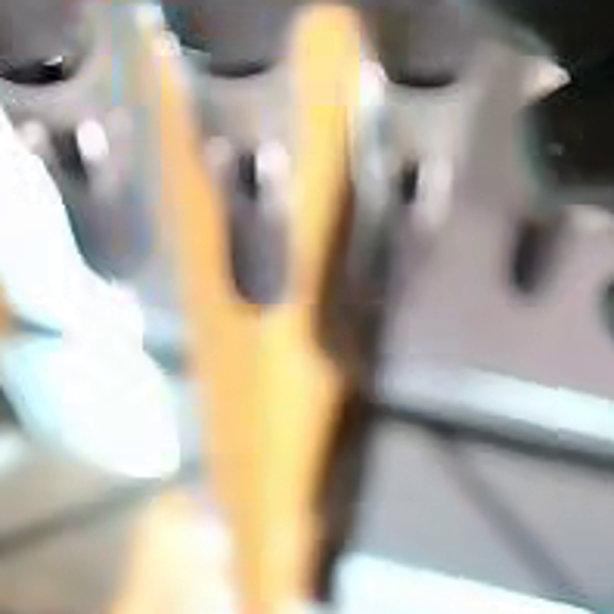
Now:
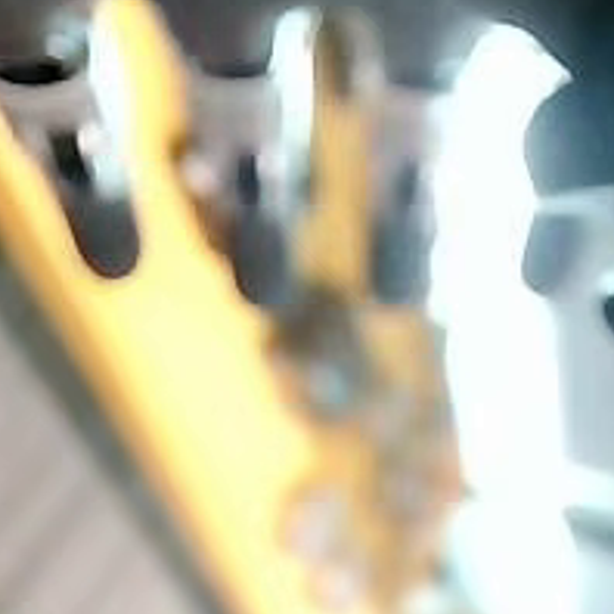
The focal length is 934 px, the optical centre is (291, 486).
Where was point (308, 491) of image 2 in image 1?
out of view
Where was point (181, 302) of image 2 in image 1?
out of view
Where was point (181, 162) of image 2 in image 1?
out of view
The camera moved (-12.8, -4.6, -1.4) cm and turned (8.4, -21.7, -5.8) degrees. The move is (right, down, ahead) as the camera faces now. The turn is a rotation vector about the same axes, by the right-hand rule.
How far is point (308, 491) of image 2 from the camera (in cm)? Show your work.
Match in image 1: out of view, so can't triangulate
Estimated depth ≈ 88.0 cm
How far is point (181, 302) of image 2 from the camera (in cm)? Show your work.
Match in image 1: out of view, so can't triangulate
Estimated depth ≈ 66.1 cm
